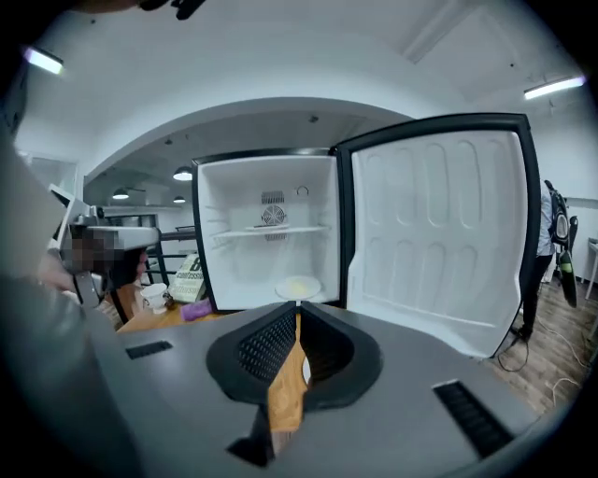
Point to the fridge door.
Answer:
[435,233]

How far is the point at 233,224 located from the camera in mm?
540

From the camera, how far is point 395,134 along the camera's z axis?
0.210m

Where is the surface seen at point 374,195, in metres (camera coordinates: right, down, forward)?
(0.163, -0.085, 0.278)

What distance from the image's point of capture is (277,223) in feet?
1.828

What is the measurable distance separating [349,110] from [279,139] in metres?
2.497

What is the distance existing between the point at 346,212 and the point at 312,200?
255mm

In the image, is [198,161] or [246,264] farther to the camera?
[246,264]

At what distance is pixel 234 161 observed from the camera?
324mm

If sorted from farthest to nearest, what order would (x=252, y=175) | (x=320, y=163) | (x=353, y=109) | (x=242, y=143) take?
(x=242, y=143) > (x=353, y=109) > (x=252, y=175) > (x=320, y=163)

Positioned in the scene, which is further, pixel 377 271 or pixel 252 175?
pixel 252 175

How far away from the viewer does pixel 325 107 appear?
114.7 cm

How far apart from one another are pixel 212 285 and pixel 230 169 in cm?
33.9

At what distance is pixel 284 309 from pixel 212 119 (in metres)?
1.858

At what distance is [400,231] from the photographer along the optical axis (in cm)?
25.0

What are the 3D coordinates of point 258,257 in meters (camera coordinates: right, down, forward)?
(-0.170, 0.094, 0.578)

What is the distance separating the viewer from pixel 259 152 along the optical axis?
33.0cm

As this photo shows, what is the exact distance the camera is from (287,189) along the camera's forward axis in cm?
55.5
